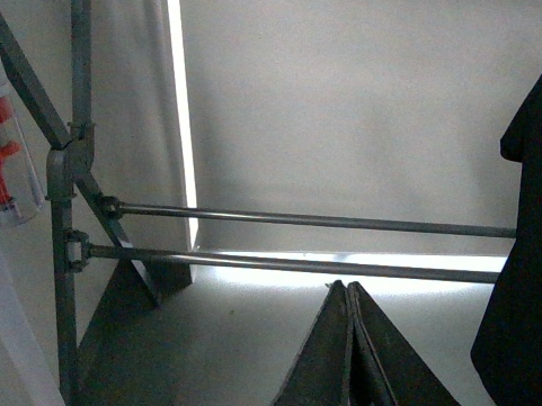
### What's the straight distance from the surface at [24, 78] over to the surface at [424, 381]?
81.5 centimetres

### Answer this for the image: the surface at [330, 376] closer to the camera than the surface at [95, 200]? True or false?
true

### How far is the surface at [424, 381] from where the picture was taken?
6.8 centimetres

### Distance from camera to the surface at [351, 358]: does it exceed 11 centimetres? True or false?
false

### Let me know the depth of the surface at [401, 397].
6.6 centimetres

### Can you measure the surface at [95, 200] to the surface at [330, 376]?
111.3 centimetres

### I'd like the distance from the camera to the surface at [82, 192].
104.1 centimetres

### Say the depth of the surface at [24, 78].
73.3 centimetres

